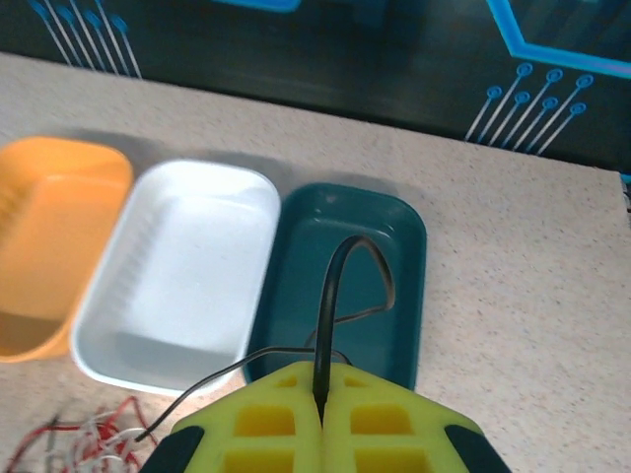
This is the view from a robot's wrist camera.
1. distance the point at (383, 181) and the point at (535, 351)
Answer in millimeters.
Approximately 277 mm.
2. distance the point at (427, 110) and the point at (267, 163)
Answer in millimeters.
Approximately 237 mm.
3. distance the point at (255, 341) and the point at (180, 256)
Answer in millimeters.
Approximately 145 mm.
